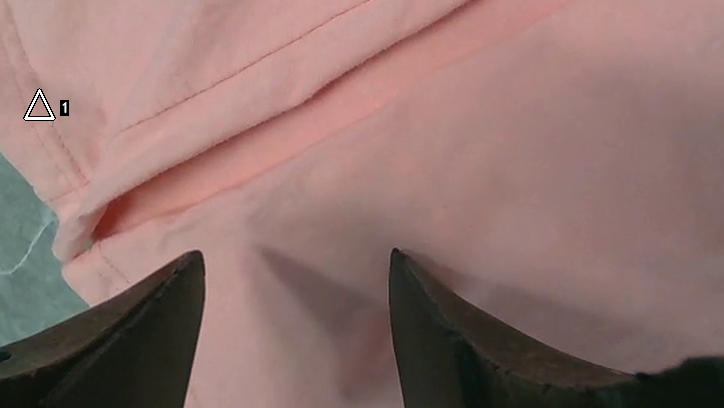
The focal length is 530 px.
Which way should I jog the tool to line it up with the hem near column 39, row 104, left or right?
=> Left.
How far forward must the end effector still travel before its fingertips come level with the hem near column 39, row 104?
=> ~7.1 cm.
